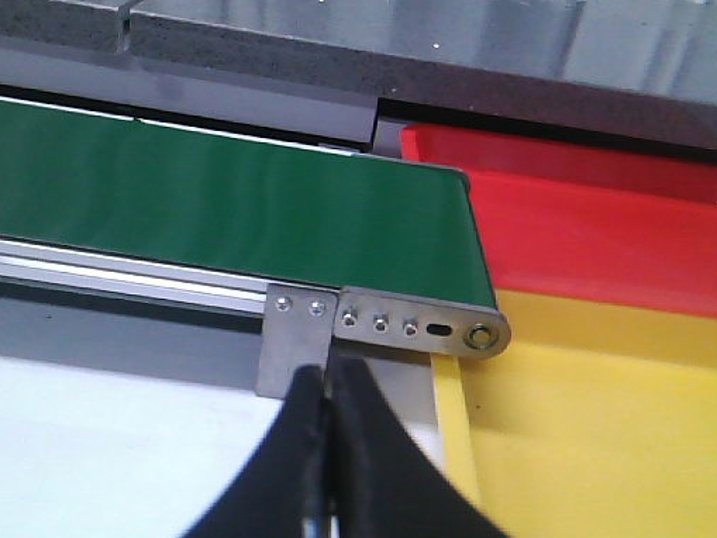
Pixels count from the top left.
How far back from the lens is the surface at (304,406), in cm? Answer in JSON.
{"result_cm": 10}
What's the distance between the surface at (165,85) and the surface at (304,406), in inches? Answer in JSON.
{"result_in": 22}
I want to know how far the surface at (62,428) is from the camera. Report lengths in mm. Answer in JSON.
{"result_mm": 313}
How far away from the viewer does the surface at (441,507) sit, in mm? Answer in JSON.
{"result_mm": 74}
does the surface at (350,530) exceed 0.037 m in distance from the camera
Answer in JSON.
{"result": true}
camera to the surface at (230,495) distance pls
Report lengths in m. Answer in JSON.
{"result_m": 0.08}
